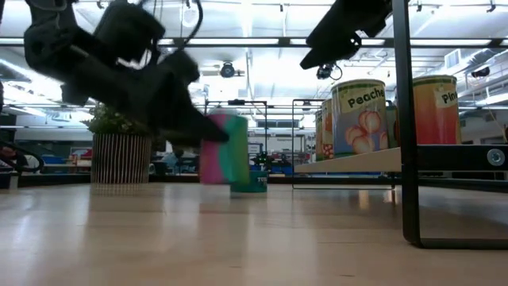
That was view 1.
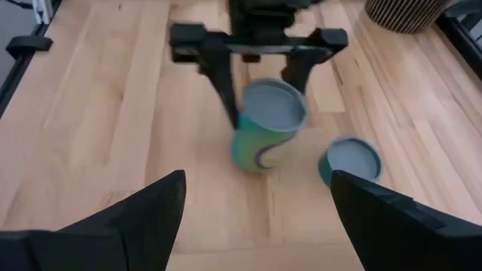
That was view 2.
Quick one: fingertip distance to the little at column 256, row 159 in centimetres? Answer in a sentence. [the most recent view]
From the end effector fingertips to the little at column 256, row 159 it is 15.7 cm.
